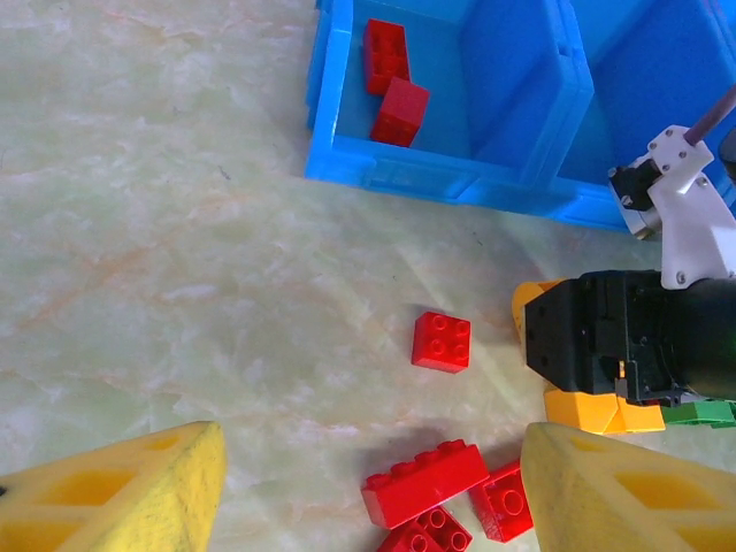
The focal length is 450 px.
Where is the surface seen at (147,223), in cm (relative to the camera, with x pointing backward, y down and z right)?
(-28.3, -3.3, -13.8)

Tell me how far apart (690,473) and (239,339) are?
0.783ft

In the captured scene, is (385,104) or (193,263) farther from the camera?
(385,104)

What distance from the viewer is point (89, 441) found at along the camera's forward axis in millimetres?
230

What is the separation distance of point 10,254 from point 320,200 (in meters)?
0.187

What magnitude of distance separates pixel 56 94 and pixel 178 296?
0.166 meters

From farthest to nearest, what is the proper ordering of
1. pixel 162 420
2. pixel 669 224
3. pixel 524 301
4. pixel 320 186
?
pixel 320 186 → pixel 524 301 → pixel 162 420 → pixel 669 224

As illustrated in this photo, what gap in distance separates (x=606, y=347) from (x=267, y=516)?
19.4 cm

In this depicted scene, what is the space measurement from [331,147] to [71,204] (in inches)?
6.42

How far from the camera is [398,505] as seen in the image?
9.05 inches

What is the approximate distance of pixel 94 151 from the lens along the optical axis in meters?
0.292

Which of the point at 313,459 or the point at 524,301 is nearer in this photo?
the point at 313,459

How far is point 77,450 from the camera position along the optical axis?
0.227 metres

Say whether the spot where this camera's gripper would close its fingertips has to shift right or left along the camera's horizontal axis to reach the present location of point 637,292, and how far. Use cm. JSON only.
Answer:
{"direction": "right", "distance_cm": 12.4}

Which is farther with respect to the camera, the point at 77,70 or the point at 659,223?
the point at 77,70

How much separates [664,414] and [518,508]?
0.494ft

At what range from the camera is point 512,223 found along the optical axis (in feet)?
1.193

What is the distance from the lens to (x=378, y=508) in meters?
0.231

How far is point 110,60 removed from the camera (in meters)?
0.321

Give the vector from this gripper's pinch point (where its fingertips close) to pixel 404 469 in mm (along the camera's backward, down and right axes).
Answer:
(-150, 76, 19)

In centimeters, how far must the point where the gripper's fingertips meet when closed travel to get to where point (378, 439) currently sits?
18.8

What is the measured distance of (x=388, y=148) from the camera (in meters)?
0.286

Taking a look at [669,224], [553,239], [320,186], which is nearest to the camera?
[669,224]

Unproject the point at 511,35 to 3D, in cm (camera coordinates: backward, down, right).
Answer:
(-33.6, -18.0, 10.7)

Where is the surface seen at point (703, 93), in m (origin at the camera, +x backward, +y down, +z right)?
(-0.344, -0.140, 0.258)

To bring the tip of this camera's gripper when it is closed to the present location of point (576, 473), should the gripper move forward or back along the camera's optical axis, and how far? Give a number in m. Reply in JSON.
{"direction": "back", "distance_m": 0.025}

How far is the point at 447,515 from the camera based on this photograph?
0.804 ft
